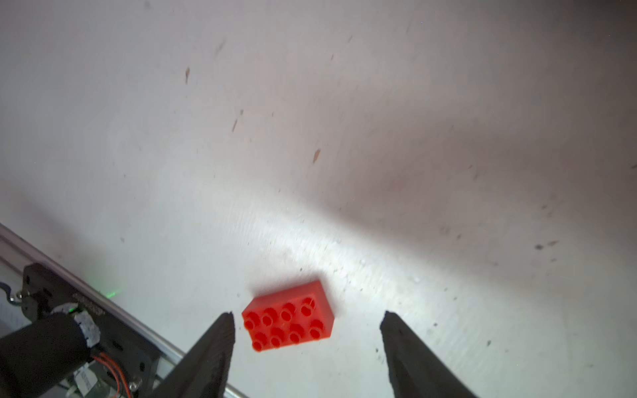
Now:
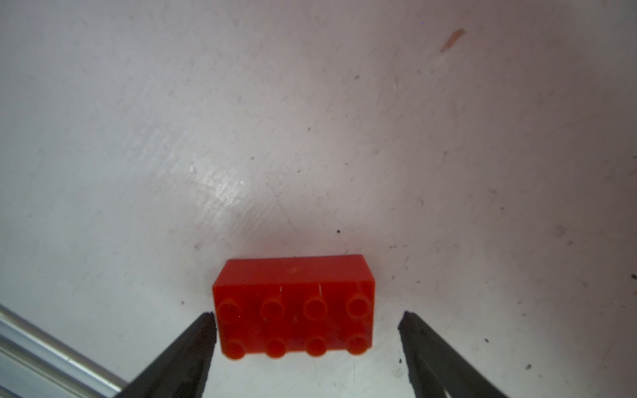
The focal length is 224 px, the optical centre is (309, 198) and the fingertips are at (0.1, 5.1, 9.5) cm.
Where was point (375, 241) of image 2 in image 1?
[324, 270]
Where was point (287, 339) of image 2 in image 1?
[279, 336]
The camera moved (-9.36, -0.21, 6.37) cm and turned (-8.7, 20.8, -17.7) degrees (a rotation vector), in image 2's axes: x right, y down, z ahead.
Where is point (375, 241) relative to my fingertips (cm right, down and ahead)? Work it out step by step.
Match in image 1: (324, 270)
Lens distortion: small
Without the rotation = (324, 270) rotated by (8.7, -20.8, 17.7) degrees = (224, 226)
Disparity in x = 224 - 375 = -151 px
Pixels from centre = 224 - 309 = -85 px
Depth = (focal length × move right - pixels from centre × move ahead) / disparity = (224 × (-9.36) - (-85) × 6.37) / (-151) = (-2096.64 - (-541.45)) / (-151) = -1555.19 / (-151) = 10.3 cm
Right of the camera = (x - centre x) × depth / focal length = (375 - 309) × 10.3 / 224 = 3.0 cm
Down from the camera = (y - centre y) × depth / focal length = (241 - 198) × 10.3 / 224 = 2.0 cm
From the fingertips = (right, down, depth) - fingertips = (3.0, 2.0, 10.3) - (0.1, 5.1, 9.5) = (2.9, -3.1, 0.8) cm
Between the fingers? no
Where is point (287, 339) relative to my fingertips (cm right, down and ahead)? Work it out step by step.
Match in image 1: (279, 336)
Lens distortion: small
Without the rotation = (279, 336) rotated by (8.7, -20.8, 17.7) degrees = (154, 281)
Disparity in x = 154 - 287 = -133 px
Pixels from centre = 154 - 309 = -155 px
Depth = (focal length × move right - pixels from centre × move ahead) / disparity = (224 × (-9.36) - (-155) × 6.37) / (-133) = (-2096.64 - (-987.35)) / (-133) = -1109.29 / (-133) = 8.3 cm
Right of the camera ≈ -0.8 cm
Down from the camera ≈ 4.9 cm
From the fingertips = (right, down, depth) - fingertips = (-0.8, 4.9, 8.3) - (0.1, 5.1, 9.5) = (-0.9, -0.2, -1.2) cm
Between the fingers? yes
